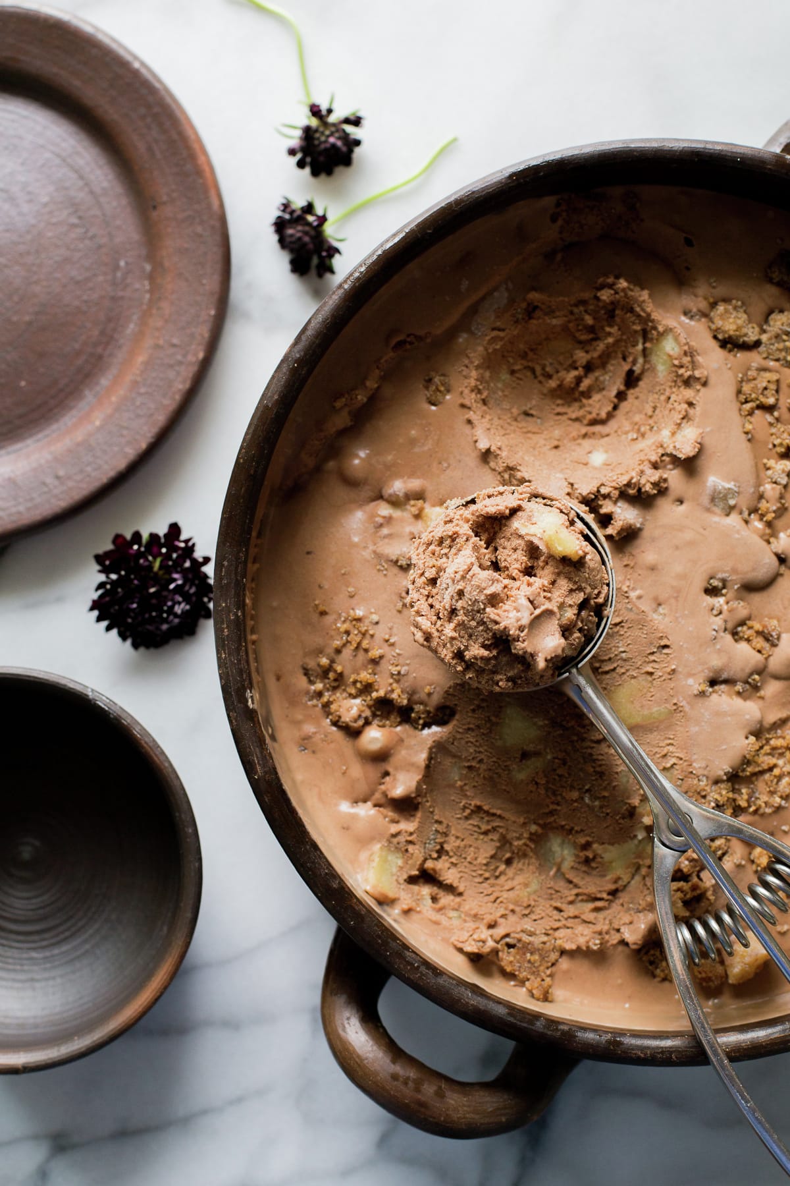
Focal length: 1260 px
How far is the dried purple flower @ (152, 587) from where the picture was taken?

Approximately 36.9 cm.

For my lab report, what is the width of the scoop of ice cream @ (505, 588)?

Approximately 5.0 cm.

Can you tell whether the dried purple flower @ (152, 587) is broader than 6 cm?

No.

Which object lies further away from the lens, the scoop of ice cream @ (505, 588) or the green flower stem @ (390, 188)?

The green flower stem.

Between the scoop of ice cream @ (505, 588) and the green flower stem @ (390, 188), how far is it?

Approximately 14.1 cm.

